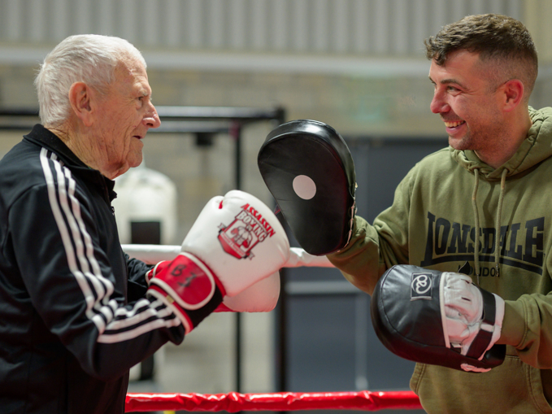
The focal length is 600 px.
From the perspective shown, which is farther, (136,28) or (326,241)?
(136,28)

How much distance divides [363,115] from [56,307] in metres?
4.13

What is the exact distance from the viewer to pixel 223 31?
4677 millimetres

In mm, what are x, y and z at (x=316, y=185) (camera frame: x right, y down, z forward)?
(84, -45, 1240)

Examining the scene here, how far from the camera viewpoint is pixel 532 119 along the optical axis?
1.35 metres

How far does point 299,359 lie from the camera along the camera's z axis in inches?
188

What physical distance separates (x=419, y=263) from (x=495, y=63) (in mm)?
468

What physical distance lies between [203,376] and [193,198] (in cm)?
136

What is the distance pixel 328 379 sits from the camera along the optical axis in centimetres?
475

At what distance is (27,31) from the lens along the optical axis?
14.6 ft

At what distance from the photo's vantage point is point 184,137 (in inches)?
181

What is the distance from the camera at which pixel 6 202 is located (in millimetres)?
995

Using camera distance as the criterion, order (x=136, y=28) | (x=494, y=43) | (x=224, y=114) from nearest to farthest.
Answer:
1. (x=494, y=43)
2. (x=224, y=114)
3. (x=136, y=28)

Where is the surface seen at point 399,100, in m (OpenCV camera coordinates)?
(0.99, -0.86, 4.82)

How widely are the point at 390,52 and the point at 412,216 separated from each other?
3.80 m

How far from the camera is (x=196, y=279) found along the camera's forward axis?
103 centimetres

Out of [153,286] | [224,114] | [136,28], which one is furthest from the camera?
[136,28]

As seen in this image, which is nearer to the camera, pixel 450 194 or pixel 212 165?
pixel 450 194

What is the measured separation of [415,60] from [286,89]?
105 cm

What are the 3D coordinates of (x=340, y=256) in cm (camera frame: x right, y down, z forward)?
(15, 11, 136)

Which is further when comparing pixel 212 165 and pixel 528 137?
pixel 212 165

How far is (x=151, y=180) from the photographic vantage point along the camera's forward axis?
153 inches

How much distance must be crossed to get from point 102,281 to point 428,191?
781 millimetres
